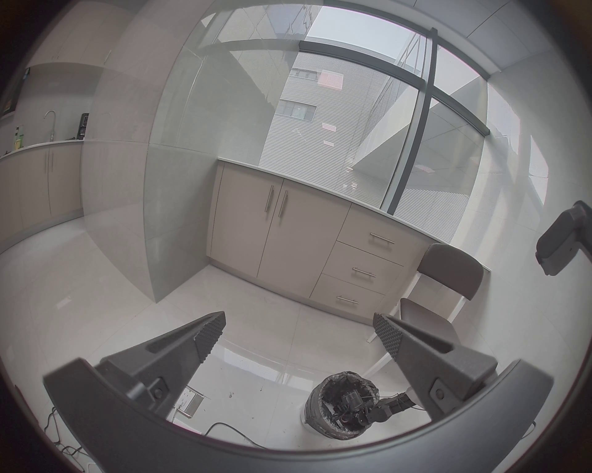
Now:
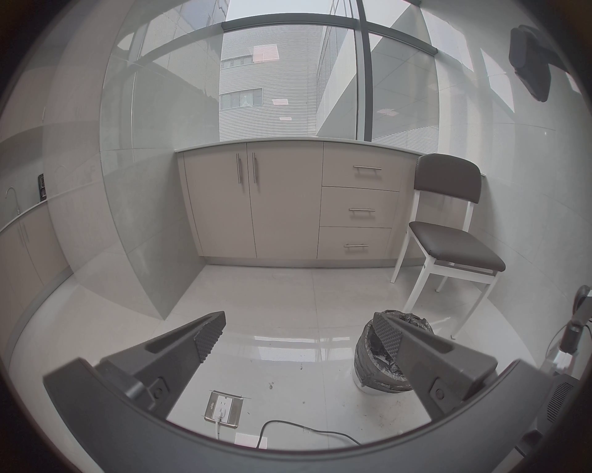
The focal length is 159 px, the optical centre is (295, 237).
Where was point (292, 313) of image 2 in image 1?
[270, 340]
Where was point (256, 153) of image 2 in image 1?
[289, 191]
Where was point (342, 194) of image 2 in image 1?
[351, 253]
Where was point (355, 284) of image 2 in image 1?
[334, 332]
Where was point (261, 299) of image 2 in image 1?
[248, 317]
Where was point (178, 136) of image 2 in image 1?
[224, 145]
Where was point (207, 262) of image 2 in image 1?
[211, 263]
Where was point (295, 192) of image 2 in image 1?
[311, 237]
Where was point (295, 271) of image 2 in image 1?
[285, 301]
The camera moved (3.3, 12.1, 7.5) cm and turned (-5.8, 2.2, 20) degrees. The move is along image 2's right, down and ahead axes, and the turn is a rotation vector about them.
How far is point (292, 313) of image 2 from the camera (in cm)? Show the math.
Same point in image 1: (270, 340)
Lens distortion: too large to triangulate
Estimated depth ≈ 74.4 cm
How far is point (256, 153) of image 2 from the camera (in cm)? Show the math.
Same point in image 1: (289, 191)
Lens distortion: too large to triangulate
Estimated depth ≈ 71.4 cm
